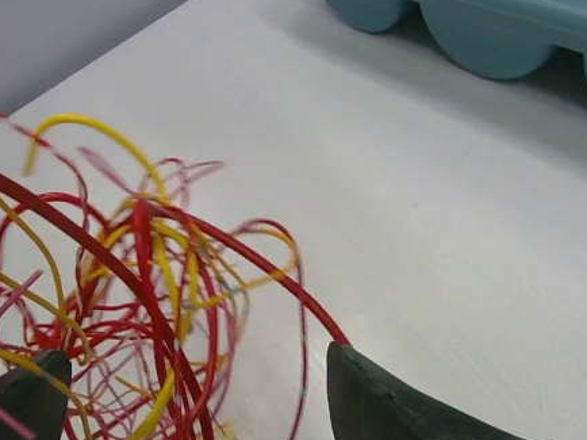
The left/right displacement of the blue tray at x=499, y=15 relative to the tool tip is 173 mm right.
The scene depth at the blue tray is 310 mm.
